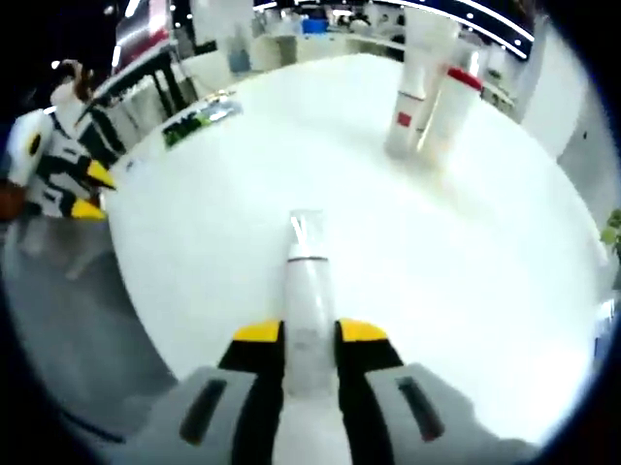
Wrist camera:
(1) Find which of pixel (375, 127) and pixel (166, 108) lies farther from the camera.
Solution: Pixel (166, 108)
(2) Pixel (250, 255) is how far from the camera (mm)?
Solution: 156 millimetres
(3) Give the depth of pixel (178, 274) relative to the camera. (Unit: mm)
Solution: 147 millimetres
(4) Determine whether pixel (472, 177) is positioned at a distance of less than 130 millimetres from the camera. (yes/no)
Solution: No
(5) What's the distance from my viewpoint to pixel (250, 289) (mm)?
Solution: 142 millimetres
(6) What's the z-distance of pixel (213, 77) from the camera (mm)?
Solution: 1324 millimetres
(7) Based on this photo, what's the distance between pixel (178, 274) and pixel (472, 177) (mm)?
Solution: 356 millimetres
